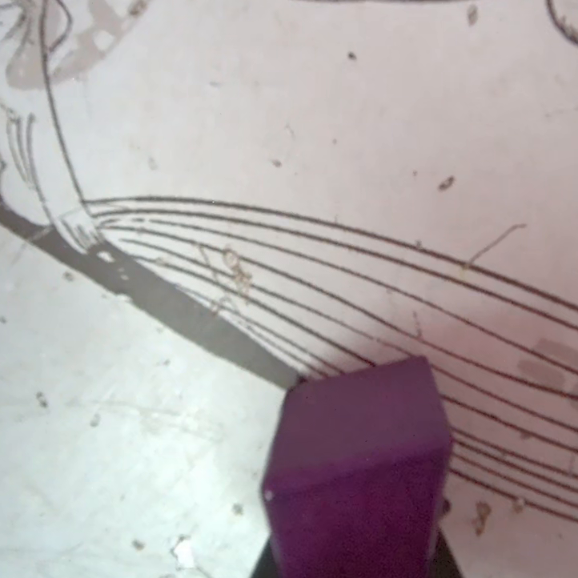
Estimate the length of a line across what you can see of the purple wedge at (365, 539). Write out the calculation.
Real span ~ 2.2 cm
Endpoints: (269, 522), (432, 551)
Span in the image = sqrt((432 - 269)**2 + (551 - 522)**2) = 166 px
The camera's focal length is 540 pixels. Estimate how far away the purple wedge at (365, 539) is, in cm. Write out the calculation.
Depth = focal length * real span / span in the image = 540 * 2.2 / 166 = 7.2 cm
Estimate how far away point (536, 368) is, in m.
0.10
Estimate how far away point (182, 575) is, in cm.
10.5
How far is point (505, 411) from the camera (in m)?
0.10
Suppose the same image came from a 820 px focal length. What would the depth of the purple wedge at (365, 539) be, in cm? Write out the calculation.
Depth = focal length * real span / span in the image = 820 * 2.2 / 166 = 10.9 cm
